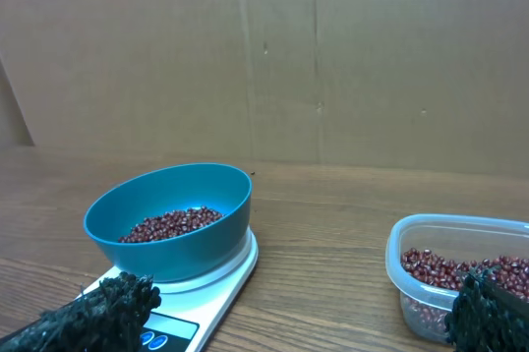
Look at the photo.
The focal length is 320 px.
* **the scale near x=198, y=298 L/R of the jaws:** left
* **tool tip to the bowl near x=187, y=186 (cm):** 35.5
* **the scale near x=198, y=298 ahead of fingertips along the approach axis (cm):** 16.0
